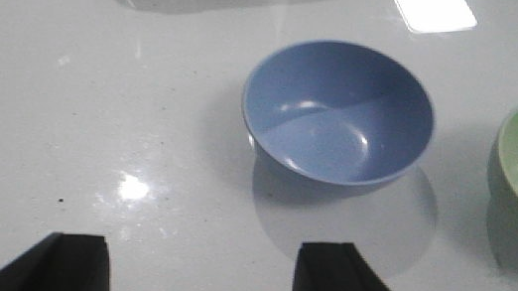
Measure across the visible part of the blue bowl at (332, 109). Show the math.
Real span ≈ 13.1 cm
Edge pixels: (244, 94), (431, 131)
Span in the image = sqrt((431 - 244)^2 + (131 - 94)^2) = 191 px
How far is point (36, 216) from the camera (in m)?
0.35
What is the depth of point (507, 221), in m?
0.35
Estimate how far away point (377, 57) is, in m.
0.38
